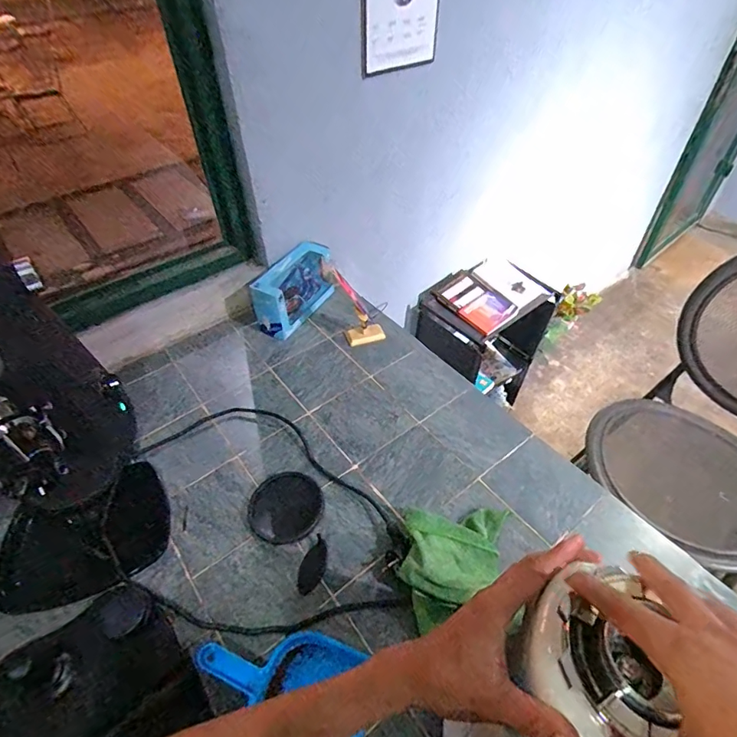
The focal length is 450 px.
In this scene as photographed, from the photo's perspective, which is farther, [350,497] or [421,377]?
[421,377]

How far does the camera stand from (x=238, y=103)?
32.88 inches

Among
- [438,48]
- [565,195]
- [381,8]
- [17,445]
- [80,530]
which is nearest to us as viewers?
[17,445]

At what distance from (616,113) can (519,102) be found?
0.687 meters

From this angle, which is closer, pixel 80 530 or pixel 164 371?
pixel 80 530

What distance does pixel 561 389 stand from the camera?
7.429 feet

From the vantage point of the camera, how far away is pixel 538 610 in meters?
0.349

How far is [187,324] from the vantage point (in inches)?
40.86

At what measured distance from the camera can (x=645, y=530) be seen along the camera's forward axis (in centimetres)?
71.5

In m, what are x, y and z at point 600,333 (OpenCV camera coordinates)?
(1.296, -0.195, 2.538)

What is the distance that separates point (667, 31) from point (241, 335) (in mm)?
1888

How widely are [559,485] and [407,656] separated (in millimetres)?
499

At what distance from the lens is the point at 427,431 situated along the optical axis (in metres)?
0.844

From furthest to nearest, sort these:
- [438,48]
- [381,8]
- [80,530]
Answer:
[438,48]
[381,8]
[80,530]

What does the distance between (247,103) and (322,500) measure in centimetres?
73.7

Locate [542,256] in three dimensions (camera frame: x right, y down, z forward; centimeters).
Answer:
(83.5, -53.8, 217.4)

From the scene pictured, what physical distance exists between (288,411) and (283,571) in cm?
30.8

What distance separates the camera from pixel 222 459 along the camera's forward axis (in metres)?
0.815

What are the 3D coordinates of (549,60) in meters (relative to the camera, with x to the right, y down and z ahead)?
(0.549, -0.934, 1.374)

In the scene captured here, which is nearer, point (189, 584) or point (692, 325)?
point (189, 584)

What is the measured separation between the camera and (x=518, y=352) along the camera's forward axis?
176.3 cm

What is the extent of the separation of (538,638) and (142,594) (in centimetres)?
57.3

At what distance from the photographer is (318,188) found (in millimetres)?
1150
